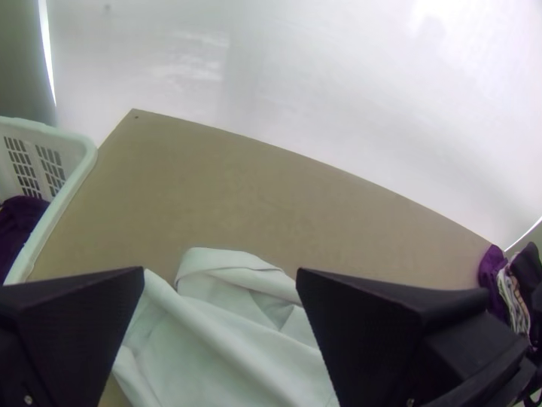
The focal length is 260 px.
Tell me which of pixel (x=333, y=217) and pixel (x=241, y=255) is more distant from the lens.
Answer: Pixel (x=333, y=217)
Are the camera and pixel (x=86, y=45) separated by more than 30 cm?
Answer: Yes
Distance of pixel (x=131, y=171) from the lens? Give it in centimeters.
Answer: 34.8 cm
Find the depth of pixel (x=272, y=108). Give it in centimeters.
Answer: 55.5 cm
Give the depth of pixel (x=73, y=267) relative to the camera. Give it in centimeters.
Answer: 23.6 cm
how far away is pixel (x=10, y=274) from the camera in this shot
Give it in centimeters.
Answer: 18.1 cm
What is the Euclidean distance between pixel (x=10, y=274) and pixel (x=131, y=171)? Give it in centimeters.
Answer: 23.6 cm
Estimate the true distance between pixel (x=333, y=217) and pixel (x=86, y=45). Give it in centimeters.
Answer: 67.4 cm
